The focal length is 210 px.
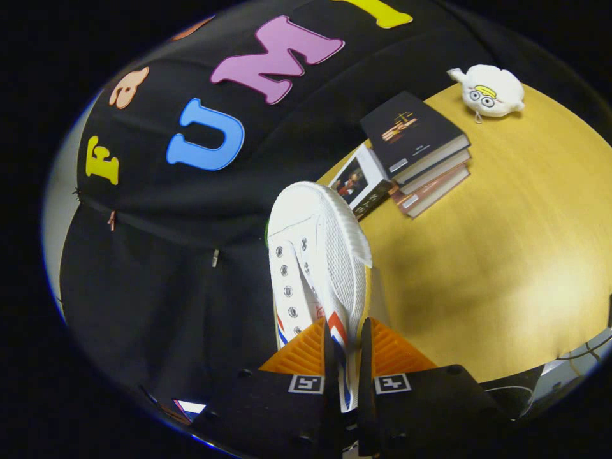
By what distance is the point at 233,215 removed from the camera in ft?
3.488

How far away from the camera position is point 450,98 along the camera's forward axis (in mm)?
392

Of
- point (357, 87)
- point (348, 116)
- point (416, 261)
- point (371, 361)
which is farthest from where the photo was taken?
point (348, 116)

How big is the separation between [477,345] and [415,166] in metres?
0.386

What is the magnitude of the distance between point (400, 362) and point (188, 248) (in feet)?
4.166

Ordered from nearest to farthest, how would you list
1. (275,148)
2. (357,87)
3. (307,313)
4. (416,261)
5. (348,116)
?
(307,313), (416,261), (357,87), (348,116), (275,148)

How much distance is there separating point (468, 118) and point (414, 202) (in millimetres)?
326

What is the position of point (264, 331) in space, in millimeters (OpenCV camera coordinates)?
(-269, 663, 1070)

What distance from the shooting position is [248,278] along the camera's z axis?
1.216m

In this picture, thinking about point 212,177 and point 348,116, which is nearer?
point 348,116

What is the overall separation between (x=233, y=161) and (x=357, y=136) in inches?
20.60

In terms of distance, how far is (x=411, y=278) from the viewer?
1.229 feet

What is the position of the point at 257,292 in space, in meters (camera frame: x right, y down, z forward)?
(-0.309, 0.426, 1.196)

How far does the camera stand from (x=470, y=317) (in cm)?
24.4

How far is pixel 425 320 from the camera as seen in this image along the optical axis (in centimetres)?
31.7

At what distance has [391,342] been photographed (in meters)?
0.092

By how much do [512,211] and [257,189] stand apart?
94.5 cm

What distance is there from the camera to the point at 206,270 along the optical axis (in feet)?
3.606

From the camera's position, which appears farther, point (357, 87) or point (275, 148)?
point (275, 148)

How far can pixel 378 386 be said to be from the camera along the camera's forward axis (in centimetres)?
5.2

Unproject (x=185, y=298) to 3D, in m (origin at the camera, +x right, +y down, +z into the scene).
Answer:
(-0.678, 0.400, 0.940)

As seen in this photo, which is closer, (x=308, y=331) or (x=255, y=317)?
(x=308, y=331)

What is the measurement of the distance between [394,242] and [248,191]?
74.8cm
